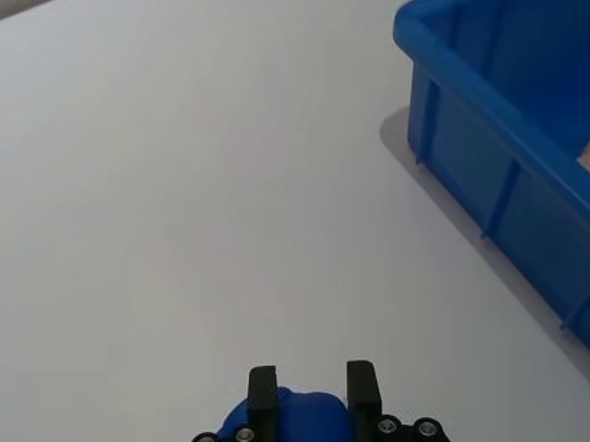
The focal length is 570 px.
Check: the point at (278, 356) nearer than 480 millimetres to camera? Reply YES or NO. YES
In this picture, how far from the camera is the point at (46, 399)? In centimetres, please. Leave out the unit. 20.7
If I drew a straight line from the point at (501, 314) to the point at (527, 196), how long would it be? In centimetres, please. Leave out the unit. 5.2
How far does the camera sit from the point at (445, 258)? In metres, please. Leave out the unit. 0.233
